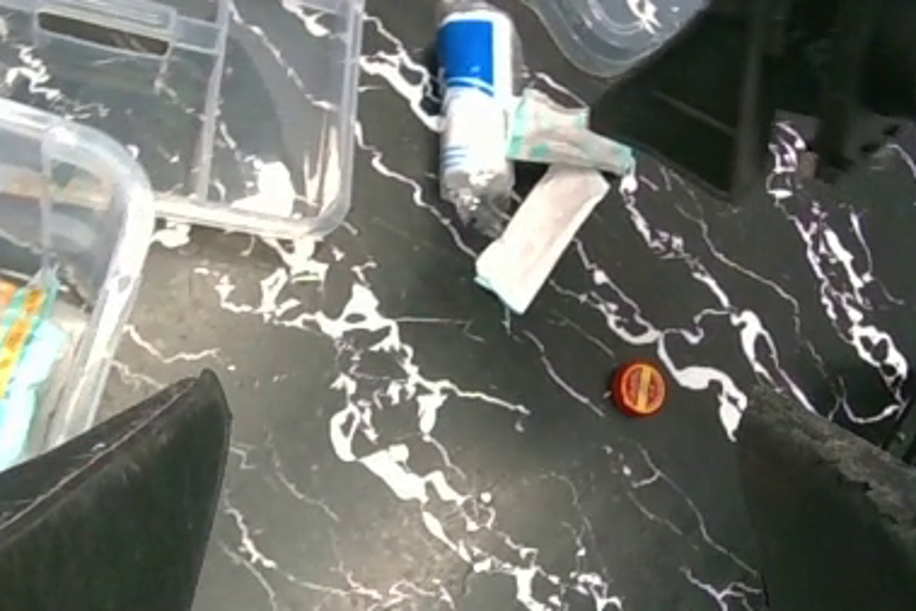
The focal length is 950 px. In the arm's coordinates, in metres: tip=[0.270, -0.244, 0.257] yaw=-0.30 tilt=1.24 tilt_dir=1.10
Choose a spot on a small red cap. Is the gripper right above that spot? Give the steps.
Small red cap: at (636, 382)
Spot straight below the gripper: (201, 521)
Gap right in the picture ≈ 0.190 m
Gap up in the picture ≈ 0.070 m
Picture right, in the arm's axes = (cos(yaw), sin(yaw)) = (cos(-0.30), sin(-0.30)) = (0.955, -0.296)
Picture up, in the arm's axes = (-sin(yaw), cos(yaw)) = (0.296, 0.955)
Move = gap right · picture right + gap up · picture up = 0.190 · (0.955, -0.296) + 0.070 · (0.296, 0.955) = (0.202, 0.011) m
Target = tip + move = (0.270, -0.244) + (0.202, 0.011) = (0.472, -0.233) m
Length of the move = √(0.202² + 0.011²) = 0.202 m
Lined up (within 0.02 m)? 0.202 ≥ 0.02, so no
